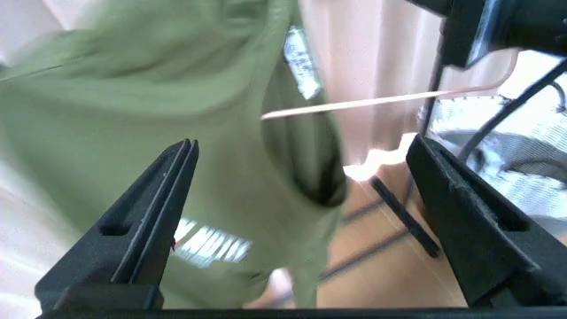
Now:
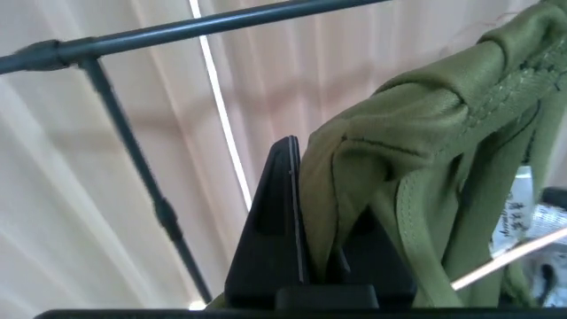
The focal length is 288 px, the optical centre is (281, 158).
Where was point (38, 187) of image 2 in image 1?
out of view
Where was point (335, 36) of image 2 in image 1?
out of view
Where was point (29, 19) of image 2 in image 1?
out of view
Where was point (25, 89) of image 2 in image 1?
out of view
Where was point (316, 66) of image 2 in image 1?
out of view
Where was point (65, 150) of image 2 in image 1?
out of view
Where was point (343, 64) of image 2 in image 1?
out of view
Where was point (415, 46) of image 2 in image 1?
out of view
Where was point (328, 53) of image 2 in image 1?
out of view
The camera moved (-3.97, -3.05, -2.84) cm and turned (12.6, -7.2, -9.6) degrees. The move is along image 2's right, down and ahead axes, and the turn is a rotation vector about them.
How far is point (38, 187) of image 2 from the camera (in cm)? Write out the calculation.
Match in image 1: out of view, so can't triangulate
Depth ≈ 73.3 cm
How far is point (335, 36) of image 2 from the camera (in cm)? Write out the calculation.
Match in image 1: out of view, so can't triangulate
Depth ≈ 67.7 cm
